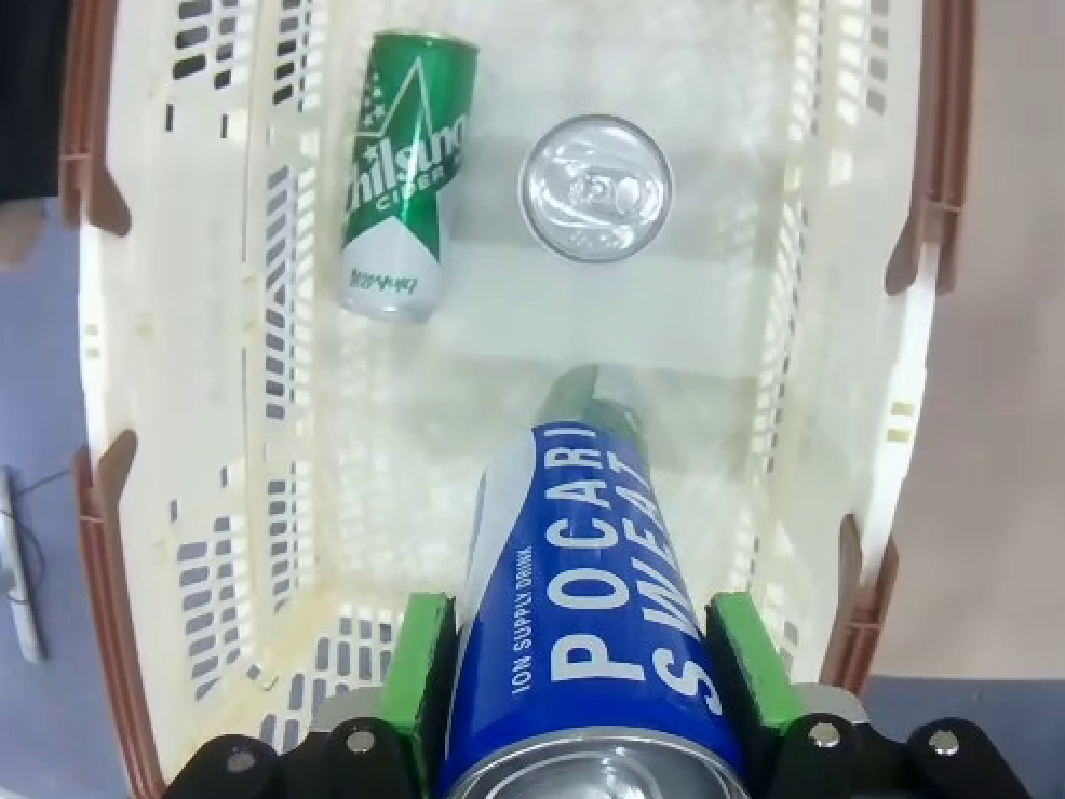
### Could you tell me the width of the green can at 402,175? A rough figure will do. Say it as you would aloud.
Four centimetres

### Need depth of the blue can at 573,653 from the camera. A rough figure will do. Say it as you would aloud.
Twelve centimetres

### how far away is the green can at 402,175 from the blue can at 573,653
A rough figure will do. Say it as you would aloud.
Twenty-seven centimetres

